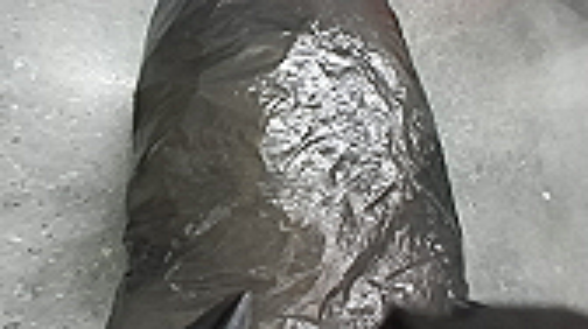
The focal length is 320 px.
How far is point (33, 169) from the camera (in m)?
0.293
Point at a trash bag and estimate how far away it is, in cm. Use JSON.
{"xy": [292, 215], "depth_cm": 17.5}
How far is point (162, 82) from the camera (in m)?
0.205
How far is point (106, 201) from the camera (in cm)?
31.8
